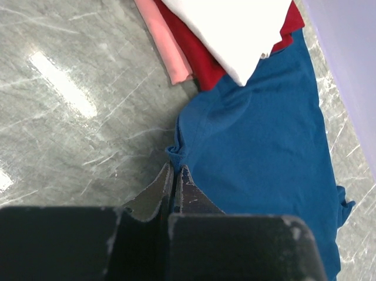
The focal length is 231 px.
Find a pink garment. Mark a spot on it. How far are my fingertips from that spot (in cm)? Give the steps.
Where the fingertips would meet: pixel (178, 169), depth ≈ 14.9 cm
Pink garment: pixel (161, 41), depth ≈ 26.5 cm
Forward = object depth − fingertip depth = 26.5 − 14.9 = 11.6 cm
Right of the fingertips ≈ -2.3 cm
Down from the fingertips ≈ -13.5 cm
Total distance = √(forward² + right² + down²) = √(11.6² + (-2.3)² + (-13.5)²) = 17.9 cm
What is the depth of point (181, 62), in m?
0.271
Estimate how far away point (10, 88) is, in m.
0.217
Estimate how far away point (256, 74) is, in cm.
34.8
